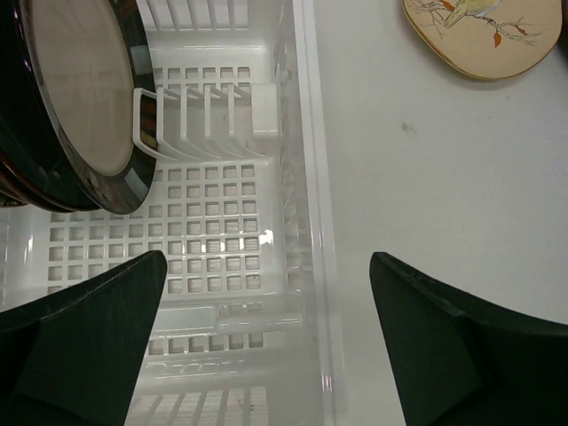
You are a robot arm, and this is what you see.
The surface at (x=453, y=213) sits sixteen inches from the camera.
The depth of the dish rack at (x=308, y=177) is nine inches.
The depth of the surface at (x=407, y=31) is seventeen inches.
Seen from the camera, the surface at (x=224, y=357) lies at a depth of fourteen inches.
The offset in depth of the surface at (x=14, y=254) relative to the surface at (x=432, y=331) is ten inches.
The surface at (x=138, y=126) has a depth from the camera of thirteen inches.
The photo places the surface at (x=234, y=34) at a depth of fifteen inches.
